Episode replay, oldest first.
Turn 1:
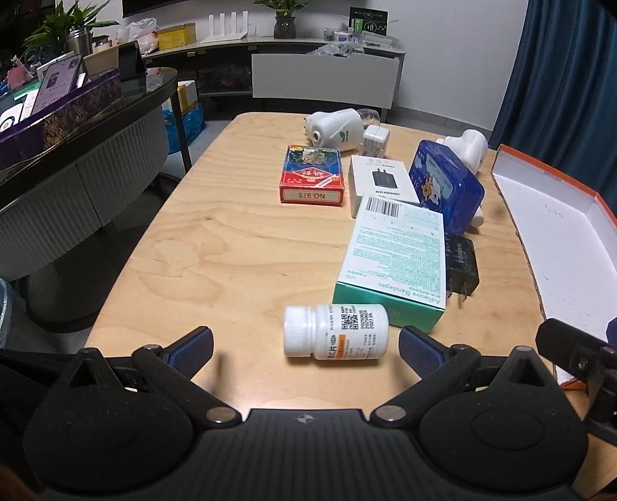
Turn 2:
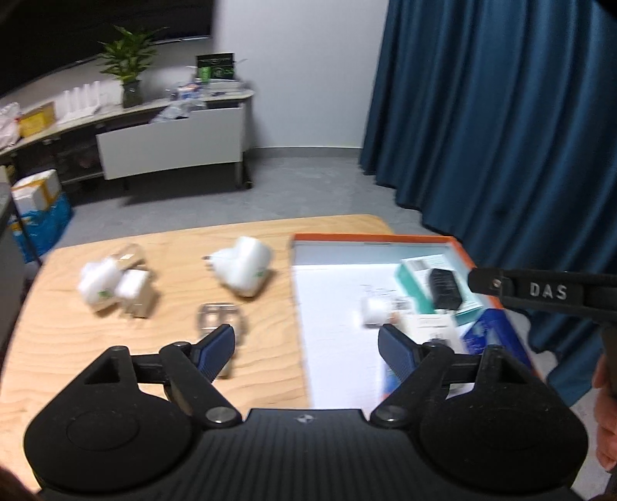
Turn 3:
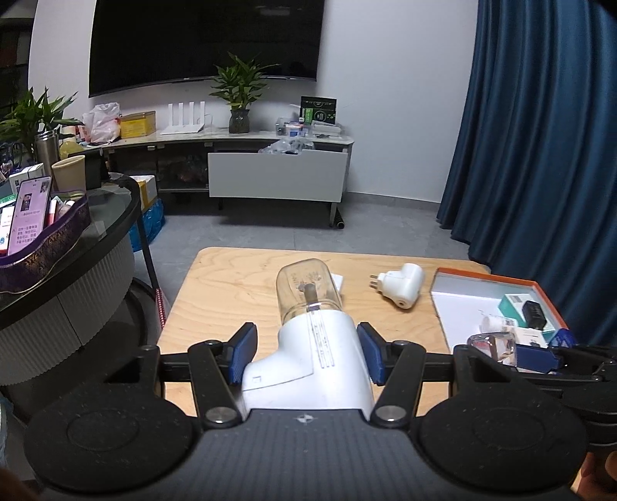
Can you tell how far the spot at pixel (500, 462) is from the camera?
~36 mm
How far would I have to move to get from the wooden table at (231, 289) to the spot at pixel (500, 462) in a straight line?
~386 mm
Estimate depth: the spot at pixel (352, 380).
~100 mm
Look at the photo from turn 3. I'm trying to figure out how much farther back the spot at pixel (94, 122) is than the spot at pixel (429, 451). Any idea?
~938 mm
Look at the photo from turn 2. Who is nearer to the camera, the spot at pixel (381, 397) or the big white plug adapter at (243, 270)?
the spot at pixel (381, 397)
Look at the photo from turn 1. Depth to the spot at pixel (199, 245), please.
~208 mm
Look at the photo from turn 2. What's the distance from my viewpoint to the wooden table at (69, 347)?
~221 mm
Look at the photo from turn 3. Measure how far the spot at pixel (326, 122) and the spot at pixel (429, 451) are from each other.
~1493 mm
